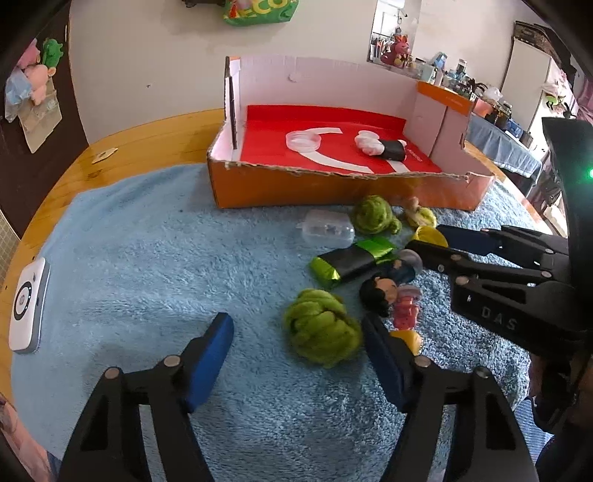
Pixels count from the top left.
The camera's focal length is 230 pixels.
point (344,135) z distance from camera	11.1 in
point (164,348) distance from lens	4.2 in
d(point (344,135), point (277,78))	5.0 in
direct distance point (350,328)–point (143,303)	5.0 in
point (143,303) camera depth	4.8 in
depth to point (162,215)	6.6 in
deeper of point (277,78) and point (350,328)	point (277,78)
